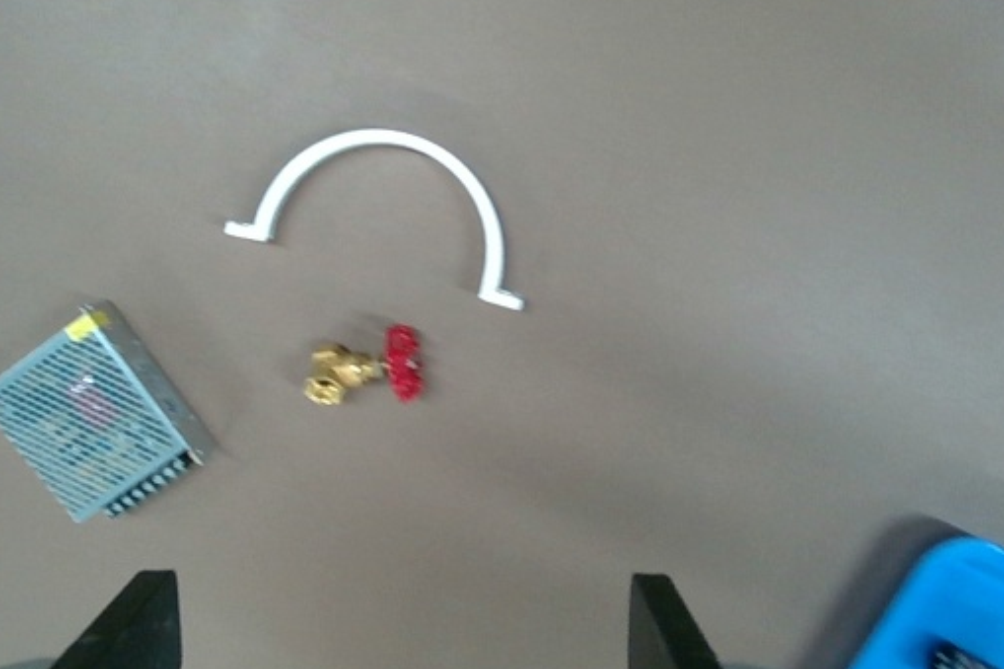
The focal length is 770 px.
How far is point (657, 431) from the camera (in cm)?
54.0
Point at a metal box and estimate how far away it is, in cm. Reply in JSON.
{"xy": [87, 407], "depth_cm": 50.8}
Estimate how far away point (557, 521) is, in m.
0.552
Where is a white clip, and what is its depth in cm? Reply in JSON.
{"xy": [259, 229], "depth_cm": 50.0}
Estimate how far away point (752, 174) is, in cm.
51.1
